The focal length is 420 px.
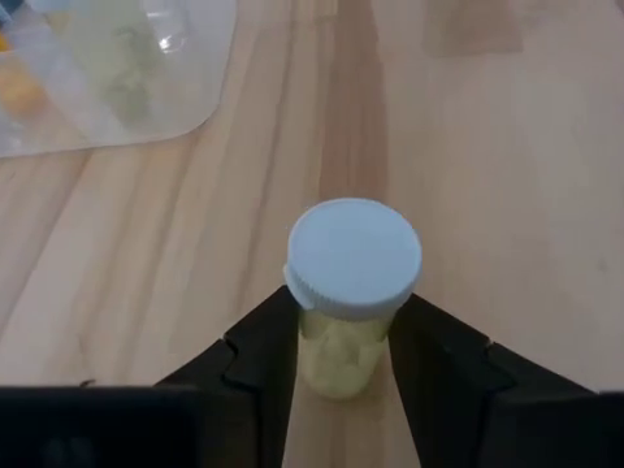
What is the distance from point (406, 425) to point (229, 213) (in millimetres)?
104

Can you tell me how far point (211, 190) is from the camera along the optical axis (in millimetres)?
184

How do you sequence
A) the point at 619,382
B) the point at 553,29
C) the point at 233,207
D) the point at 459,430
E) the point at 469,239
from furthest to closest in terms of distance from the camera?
the point at 553,29
the point at 233,207
the point at 469,239
the point at 619,382
the point at 459,430

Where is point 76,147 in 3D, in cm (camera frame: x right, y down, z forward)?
(-11.9, -4.4, 21.1)

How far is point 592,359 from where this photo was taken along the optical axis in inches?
4.90

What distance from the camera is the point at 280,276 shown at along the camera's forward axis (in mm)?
156

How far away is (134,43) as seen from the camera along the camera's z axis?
18.0cm

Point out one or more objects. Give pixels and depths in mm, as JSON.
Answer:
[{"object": "bottle", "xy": [350, 293], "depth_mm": 82}]

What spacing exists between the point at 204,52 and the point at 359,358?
204 millimetres

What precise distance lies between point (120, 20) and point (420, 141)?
0.445ft

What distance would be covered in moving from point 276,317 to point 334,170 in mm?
105

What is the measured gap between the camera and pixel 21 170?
0.693ft

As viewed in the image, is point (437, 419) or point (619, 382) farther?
point (619, 382)

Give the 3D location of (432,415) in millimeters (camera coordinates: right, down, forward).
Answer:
(22, 33, 77)

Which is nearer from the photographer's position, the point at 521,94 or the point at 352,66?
the point at 521,94

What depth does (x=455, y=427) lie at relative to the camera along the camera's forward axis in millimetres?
68

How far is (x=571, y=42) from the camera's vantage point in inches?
7.77

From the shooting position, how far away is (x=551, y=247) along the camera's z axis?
0.474ft
